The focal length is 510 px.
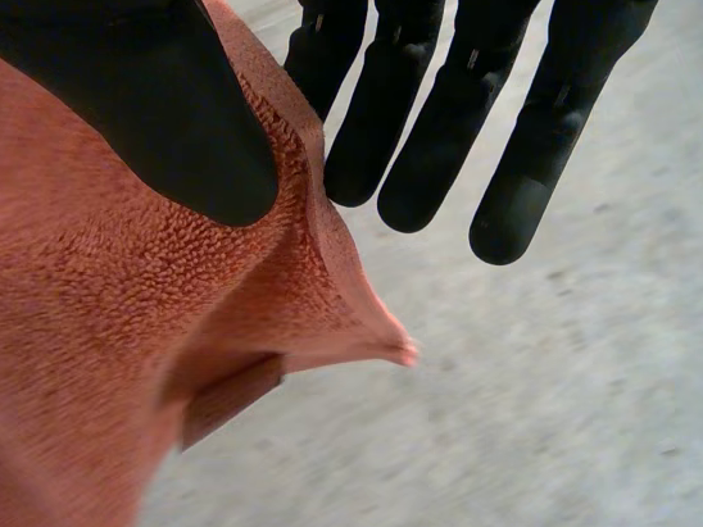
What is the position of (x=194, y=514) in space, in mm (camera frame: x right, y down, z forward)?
(-133, 213, 430)

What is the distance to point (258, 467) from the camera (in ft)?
1.449

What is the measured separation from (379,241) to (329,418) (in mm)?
166

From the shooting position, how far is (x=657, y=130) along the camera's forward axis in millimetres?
518

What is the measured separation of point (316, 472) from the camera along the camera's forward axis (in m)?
0.448

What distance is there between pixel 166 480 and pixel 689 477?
0.478 meters

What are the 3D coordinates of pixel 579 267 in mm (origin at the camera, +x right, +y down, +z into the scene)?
(221, 4, 495)

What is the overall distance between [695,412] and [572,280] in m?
0.171

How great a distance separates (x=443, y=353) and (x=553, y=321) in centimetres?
11.2

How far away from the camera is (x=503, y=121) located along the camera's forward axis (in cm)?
50.3

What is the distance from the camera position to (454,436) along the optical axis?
1.524 feet

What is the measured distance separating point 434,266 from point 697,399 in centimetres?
28.5

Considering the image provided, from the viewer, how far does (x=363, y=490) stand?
1.480 feet

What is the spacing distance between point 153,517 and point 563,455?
0.368 m

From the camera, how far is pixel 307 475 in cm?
44.6

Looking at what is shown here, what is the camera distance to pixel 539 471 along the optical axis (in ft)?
1.541

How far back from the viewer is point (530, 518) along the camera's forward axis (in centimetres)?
46.5

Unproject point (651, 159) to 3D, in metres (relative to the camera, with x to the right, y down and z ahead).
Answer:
(0.305, -0.106, 0.514)
